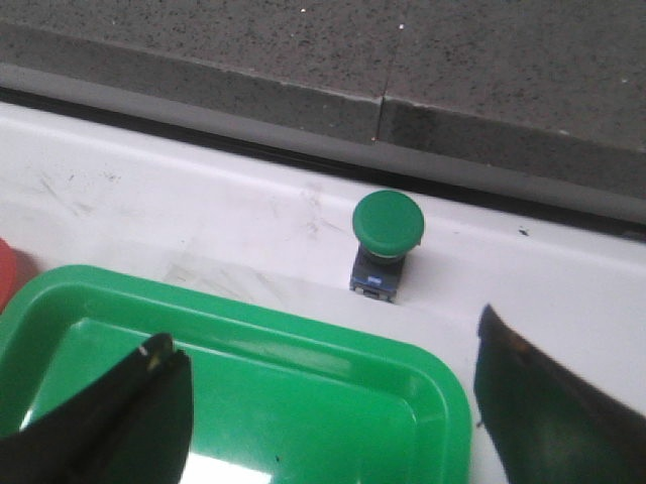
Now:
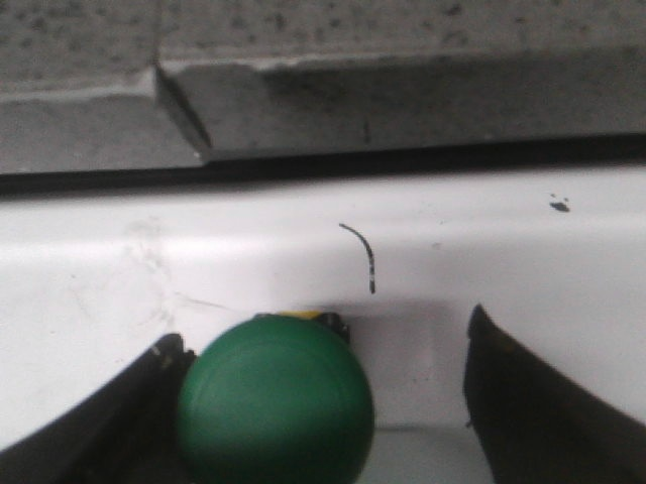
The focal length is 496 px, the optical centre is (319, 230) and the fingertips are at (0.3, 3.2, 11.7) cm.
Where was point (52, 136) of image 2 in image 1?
[331, 114]
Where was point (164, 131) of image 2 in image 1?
[371, 121]
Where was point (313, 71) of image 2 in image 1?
[431, 111]
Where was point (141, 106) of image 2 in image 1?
[373, 108]
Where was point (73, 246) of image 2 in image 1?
[276, 184]
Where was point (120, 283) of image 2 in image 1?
[295, 206]
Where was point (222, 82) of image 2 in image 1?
[400, 108]
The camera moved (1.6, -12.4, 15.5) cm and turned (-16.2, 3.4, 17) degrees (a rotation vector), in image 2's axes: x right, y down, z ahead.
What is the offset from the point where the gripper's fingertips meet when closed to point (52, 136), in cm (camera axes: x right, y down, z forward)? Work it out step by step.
Match in image 1: (331, 114)
Lens distortion: small
With the camera's turn undone = (331, 114) rotated by (16.2, -3.4, -17) degrees = (240, -41)
Disparity in x = 240 − 52 = 188 px
Pixels from centre = 240 − 319 = -79 px
Depth = (focal length × move right − pixels from centre × move ahead) / disparity = (496 × 1.6 − (-79) × 15.5) / 188 = (793.6 − (-1224.5)) / 188 = 2018.1 / 188 = 10.7 cm
Right of the camera = (x − centre x) × depth / focal length = (52 − 319) × 10.7 / 496 = -5.8 cm
Down from the camera = (y − centre y) × depth / focal length = (136 − 230) × 10.7 / 496 = -2.0 cm
Offset = (right, down, depth) − fingertips = (-5.8, -2.0, 10.7) − (0.3, 3.2, 11.7) = (-6.1, -5.2, -1.0) cm
Is that point where the fingertips would close? no
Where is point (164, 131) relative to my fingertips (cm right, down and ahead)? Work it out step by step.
Match in image 1: (371, 121)
Lens distortion: small
With the camera's turn undone = (371, 121) rotated by (16.2, -3.4, -17) degrees = (286, -45)
Disparity in y = -45 − 131 = -176 px
Pixels from centre = -45 − 230 = -275 px
Depth = (focal length × move down − pixels from centre × move ahead) / disparity = (496 × (-12.4) − (-275) × 15.5) / (-176) = (-6150.4 − (-4262.5)) / (-176) = -1887.9 / (-176) = 10.7 cm
Right of the camera = (x − centre x) × depth / focal length = (164 − 319) × 10.7 / 496 = -3.3 cm
Down from the camera = (y − centre y) × depth / focal length = (131 − 230) × 10.7 / 496 = -2.1 cm
Offset = (right, down, depth) − fingertips = (-3.3, -2.1, 10.7) − (0.3, 3.2, 11.7) = (-3.6, -5.3, -1.0) cm
Is that point where the fingertips would close? no
